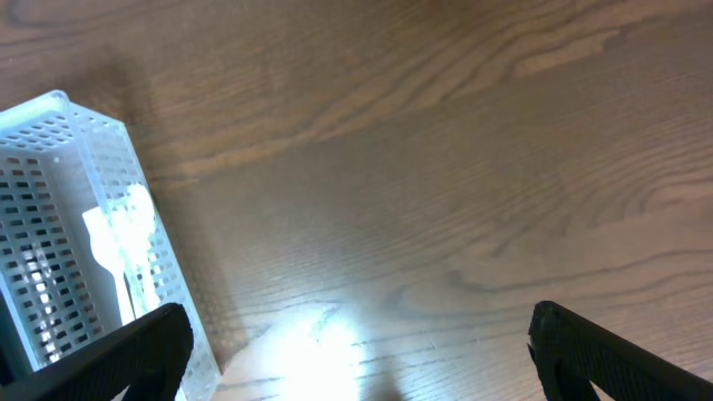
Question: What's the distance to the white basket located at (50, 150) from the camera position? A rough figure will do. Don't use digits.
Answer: forty centimetres

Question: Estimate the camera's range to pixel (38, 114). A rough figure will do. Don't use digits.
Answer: thirty-three centimetres

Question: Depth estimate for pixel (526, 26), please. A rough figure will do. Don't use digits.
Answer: thirty-eight centimetres

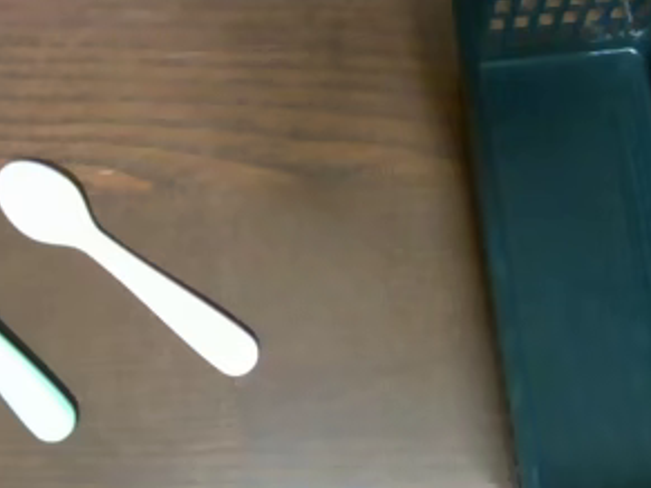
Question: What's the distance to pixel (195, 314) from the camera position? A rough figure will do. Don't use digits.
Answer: thirty-six centimetres

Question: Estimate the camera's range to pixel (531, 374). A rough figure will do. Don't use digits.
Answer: thirty-five centimetres

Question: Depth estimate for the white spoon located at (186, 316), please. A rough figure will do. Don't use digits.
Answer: thirty-six centimetres

